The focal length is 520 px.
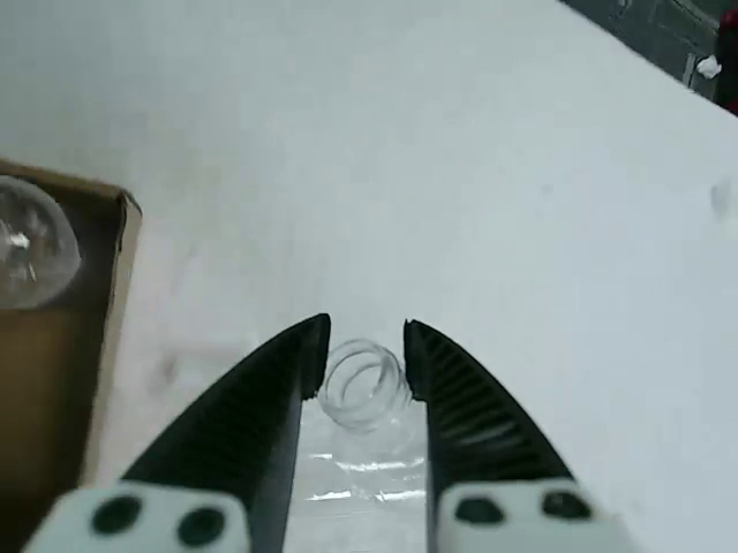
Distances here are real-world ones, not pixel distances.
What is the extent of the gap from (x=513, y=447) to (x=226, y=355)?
0.187 metres

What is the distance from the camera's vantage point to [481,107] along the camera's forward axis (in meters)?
0.302

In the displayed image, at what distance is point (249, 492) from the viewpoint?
0.081 m

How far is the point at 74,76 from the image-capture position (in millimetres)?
236

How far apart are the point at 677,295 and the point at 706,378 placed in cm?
5.9

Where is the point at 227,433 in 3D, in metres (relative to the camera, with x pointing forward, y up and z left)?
(0.094, -0.028, 0.028)

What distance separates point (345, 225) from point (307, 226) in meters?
0.020

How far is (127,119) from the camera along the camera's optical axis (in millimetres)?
242

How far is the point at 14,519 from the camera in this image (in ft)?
0.716

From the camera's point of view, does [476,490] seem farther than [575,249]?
No

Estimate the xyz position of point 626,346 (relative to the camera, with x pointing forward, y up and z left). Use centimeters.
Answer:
(32.7, -4.3, -15.4)

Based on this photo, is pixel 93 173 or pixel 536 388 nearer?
pixel 93 173

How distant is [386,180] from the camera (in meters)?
0.281

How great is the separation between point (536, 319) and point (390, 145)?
132 mm

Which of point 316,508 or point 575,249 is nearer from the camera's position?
point 316,508

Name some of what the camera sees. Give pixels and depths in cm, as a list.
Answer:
- box wall (117, 278): 20.0 cm

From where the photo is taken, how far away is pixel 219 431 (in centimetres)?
9.4

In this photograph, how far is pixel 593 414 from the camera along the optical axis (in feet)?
1.037
